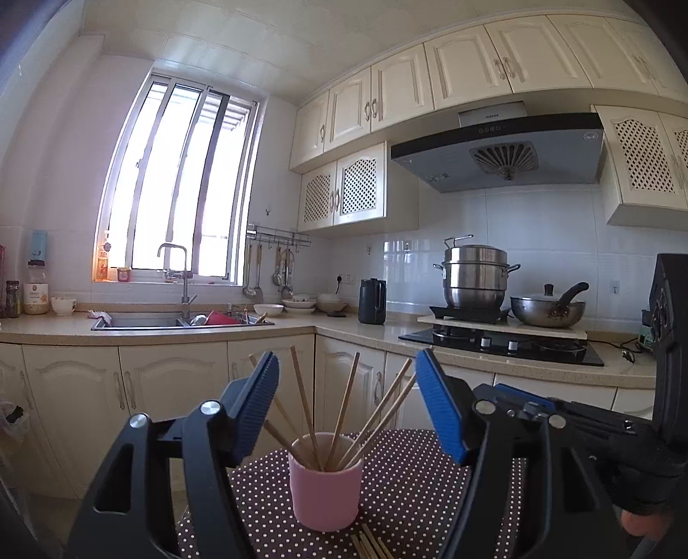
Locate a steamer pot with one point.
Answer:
(475,280)

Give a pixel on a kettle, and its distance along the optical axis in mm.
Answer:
[372,301], 1308 mm

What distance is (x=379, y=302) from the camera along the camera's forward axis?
1.309m

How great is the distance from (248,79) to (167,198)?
97.7cm

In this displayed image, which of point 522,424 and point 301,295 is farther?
point 301,295

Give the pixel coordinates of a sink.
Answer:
(172, 320)

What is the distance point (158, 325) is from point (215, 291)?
0.396m

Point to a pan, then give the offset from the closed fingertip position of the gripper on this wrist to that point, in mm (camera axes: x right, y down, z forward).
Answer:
[548, 308], offset (641, 30, 528)

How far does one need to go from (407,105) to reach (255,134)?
1.054 metres

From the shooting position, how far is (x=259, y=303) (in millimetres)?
1590

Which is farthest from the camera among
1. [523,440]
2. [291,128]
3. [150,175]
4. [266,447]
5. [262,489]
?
[291,128]

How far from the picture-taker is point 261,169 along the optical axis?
1.548 m

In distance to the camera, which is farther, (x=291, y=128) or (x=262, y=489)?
(x=291, y=128)

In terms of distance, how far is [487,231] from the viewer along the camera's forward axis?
119.3 cm

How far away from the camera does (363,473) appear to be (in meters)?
0.334

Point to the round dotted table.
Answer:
[413, 495]

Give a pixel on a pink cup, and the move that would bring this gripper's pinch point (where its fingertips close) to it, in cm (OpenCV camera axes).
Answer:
(326,488), offset (-2.0, 16.5, 7.8)

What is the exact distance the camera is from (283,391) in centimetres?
108.2

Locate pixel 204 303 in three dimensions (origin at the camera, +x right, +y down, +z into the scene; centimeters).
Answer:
(-78.3, 9.0, 131.8)

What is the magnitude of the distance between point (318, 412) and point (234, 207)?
4.284 feet

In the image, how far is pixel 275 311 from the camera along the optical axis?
139.5cm

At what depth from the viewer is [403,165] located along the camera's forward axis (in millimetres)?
1073

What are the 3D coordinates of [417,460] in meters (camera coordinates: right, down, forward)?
(0.119, 0.289, 0.363)
